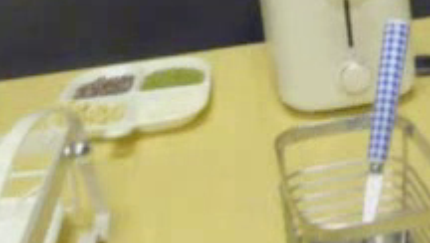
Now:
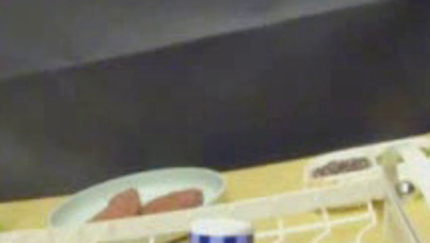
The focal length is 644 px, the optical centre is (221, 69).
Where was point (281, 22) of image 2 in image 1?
out of view
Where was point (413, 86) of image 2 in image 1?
out of view
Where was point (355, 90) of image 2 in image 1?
out of view
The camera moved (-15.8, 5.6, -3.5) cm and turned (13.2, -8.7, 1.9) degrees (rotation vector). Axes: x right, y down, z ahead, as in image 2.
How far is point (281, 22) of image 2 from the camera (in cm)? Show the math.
Match in image 1: out of view, so can't triangulate
Depth by eye ≈ 89.1 cm
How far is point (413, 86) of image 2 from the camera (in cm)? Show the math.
Match in image 1: out of view, so can't triangulate
Depth by eye ≈ 88.4 cm
